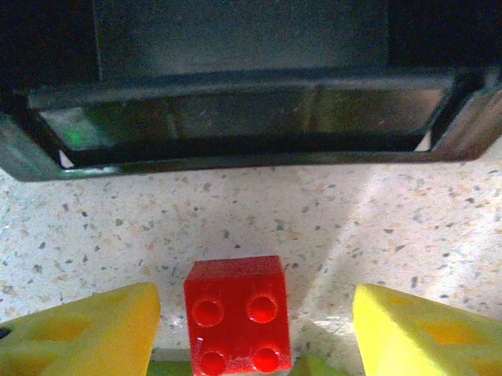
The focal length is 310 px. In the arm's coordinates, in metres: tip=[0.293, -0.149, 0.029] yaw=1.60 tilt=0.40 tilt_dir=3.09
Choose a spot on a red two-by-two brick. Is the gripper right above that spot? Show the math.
Red two-by-two brick: pixel (236, 313)
Spot straight below the gripper: (255, 299)
Offset right in the image ≈ -0.005 m
Offset up in the image ≈ -0.003 m
Image right, in the arm's axes = (cos(yaw), sin(yaw)) = (cos(1.60), sin(1.60)) = (-0.029, 1.000)
Image up, in the arm's axes = (-sin(yaw), cos(yaw)) = (-1.000, -0.029)
Move = offset right × image right + offset up × image up = -0.005 × (-0.029, 1.000) + (-0.003) × (-1.000, -0.029) = (0.003, -0.005) m
Target = tip + move = (0.293, -0.149) + (0.003, -0.005) = (0.296, -0.154) m
Distance to move = √(0.003² + (-0.005)²) = 0.006 m
Lined up (within 0.02 m)? 0.006 < 0.02, so yes
